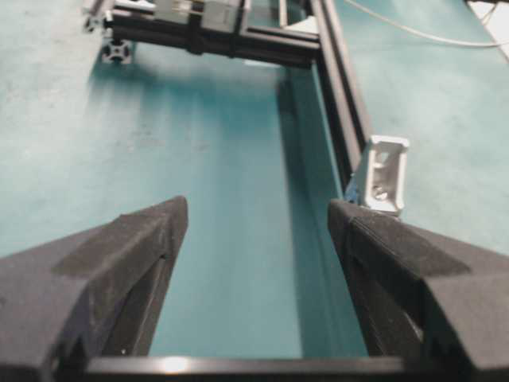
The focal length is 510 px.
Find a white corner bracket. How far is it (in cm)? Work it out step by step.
Location: (382, 176)
Opposite edges: (358, 165), (404, 178)
Size in the image = sqrt((404 - 358)**2 + (178 - 165)**2) = 48 px
True size ~ 2.3 cm
Distance from the camera = focal length * true size / size in the image = 510 * 2.3 / 48 = 24.4 cm
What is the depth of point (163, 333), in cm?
22.4
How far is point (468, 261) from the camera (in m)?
0.098
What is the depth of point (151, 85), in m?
0.360
